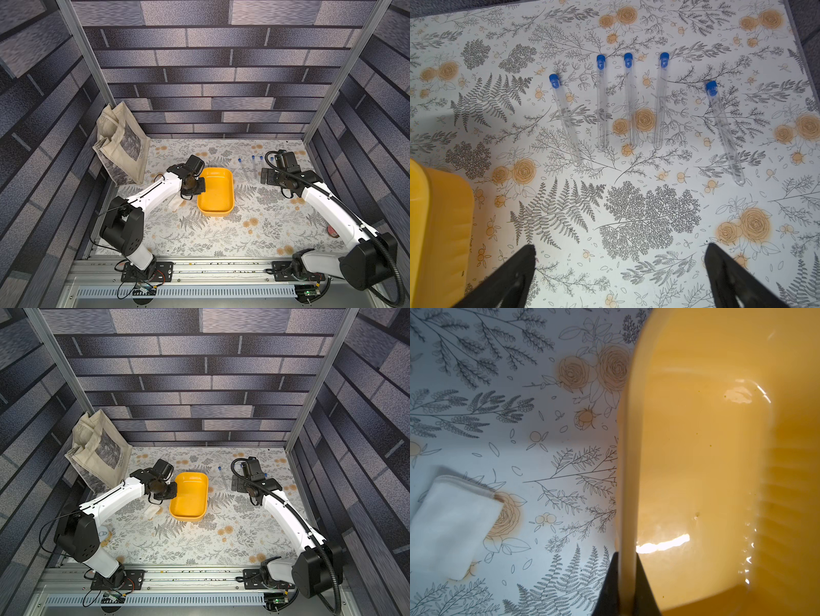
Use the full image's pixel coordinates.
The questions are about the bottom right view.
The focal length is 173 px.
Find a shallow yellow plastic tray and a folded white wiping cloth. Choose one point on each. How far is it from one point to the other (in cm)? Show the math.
Shallow yellow plastic tray: pixel (707, 474), depth: about 13.9 cm
Folded white wiping cloth: pixel (446, 527), depth: about 14.9 cm
Difference across the image: about 22.5 cm
Depth difference = 14.9 - 13.9 = 1.0 cm
Distance = sqrt(difference across the image^2 + depth difference^2) = sqrt(22.5^2 + 1.0^2) = 22.5 cm
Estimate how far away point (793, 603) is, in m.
0.14
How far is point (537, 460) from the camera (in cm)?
16.4
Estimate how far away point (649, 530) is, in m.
0.14
